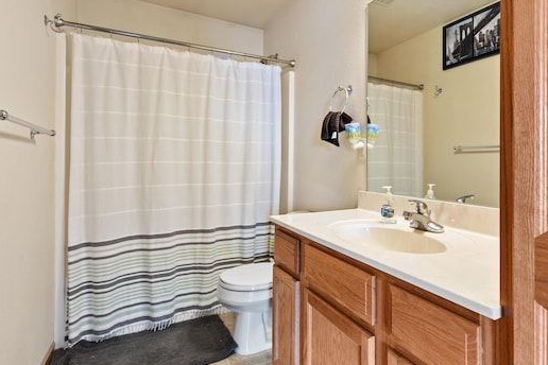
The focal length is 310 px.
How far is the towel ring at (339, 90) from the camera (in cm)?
190.7
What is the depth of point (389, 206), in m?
1.460
